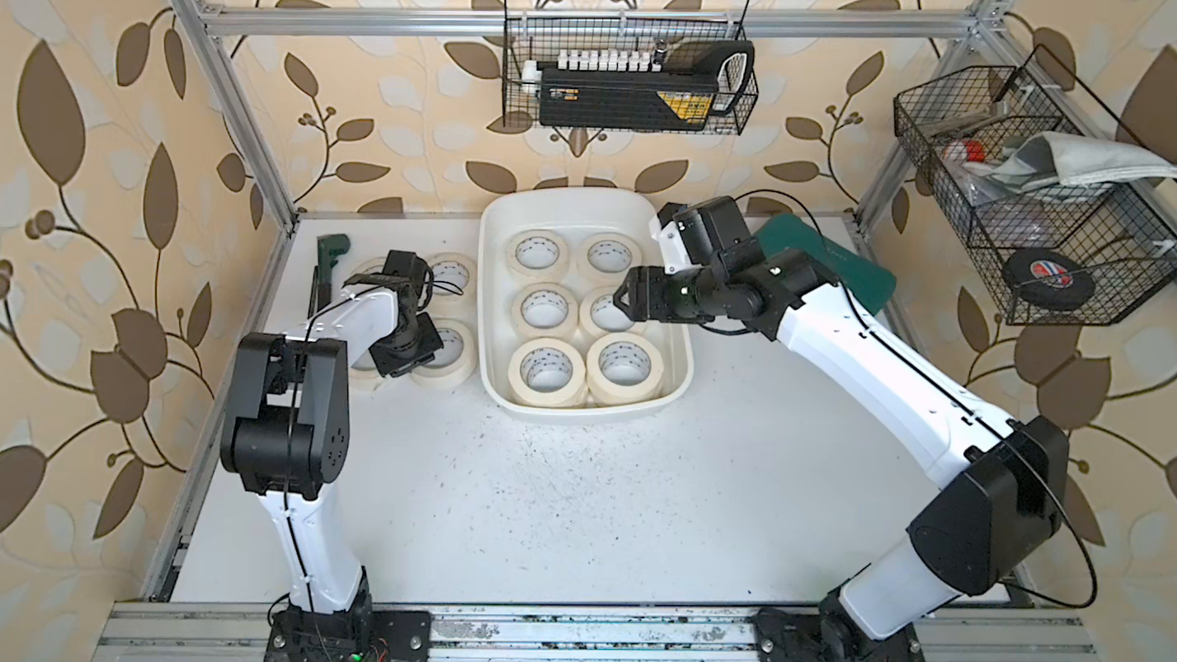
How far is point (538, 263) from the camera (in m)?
1.139
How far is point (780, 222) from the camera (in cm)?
117.4
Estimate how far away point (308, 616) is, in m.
0.644
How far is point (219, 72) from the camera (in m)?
0.994
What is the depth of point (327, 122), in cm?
110.1
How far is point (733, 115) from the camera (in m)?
0.932
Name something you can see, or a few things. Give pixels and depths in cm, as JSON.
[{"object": "black yellow box", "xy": [683, 90], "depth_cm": 84.5}]
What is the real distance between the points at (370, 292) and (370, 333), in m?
0.059
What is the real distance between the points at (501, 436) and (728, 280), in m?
0.477
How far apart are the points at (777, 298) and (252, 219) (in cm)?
98.3
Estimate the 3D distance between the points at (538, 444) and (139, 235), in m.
0.642
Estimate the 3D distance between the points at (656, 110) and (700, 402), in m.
0.463
